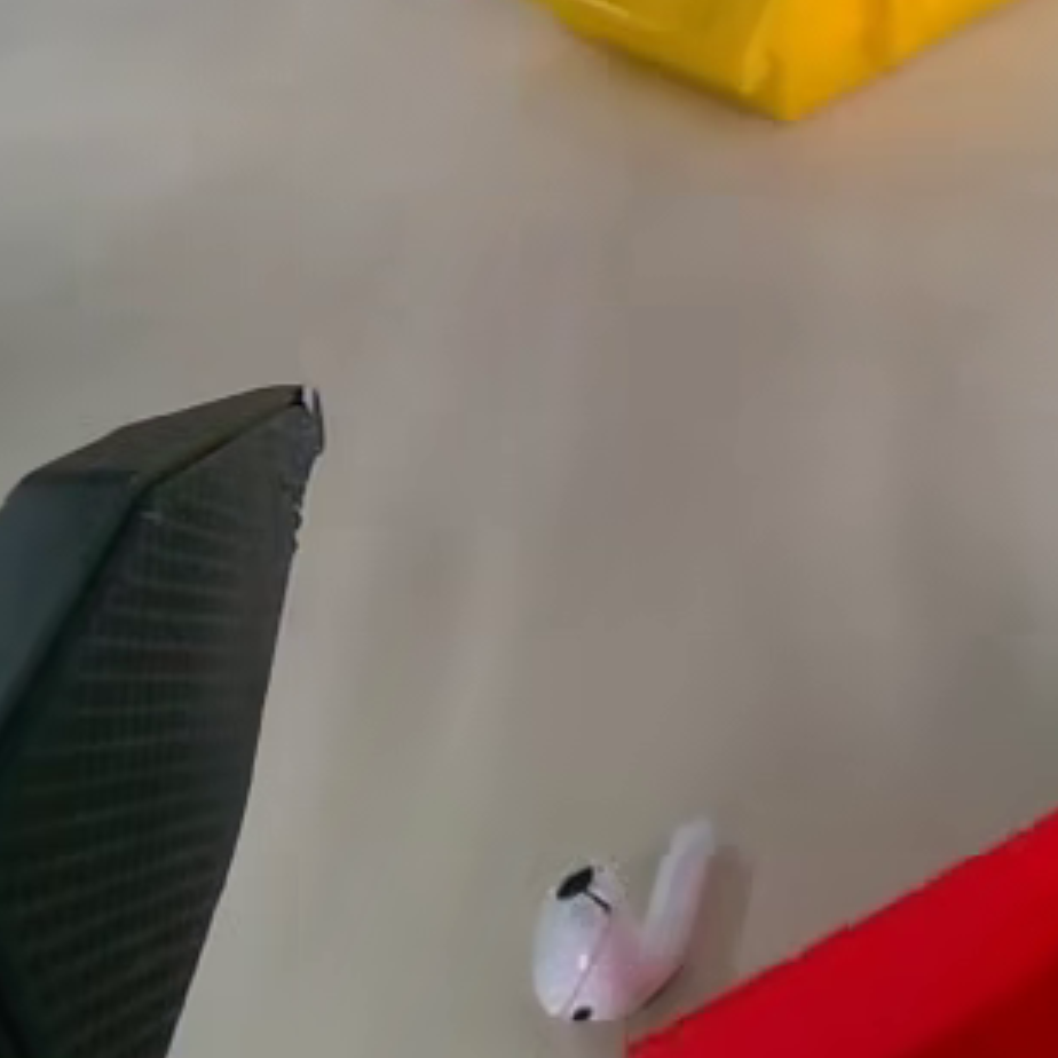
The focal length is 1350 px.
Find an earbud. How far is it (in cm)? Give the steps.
Pixel: (606, 963)
Edges: (548, 898), (691, 935)
Span in the image = sqrt((691 - 548)**2 + (935 - 898)**2) = 148 px
True span ~ 2.1 cm
Depth = focal length * true span / span in the image = 1350 * 2.1 / 148 = 19.2 cm
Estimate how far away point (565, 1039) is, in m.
0.182
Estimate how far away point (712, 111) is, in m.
0.402
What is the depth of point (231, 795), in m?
0.083
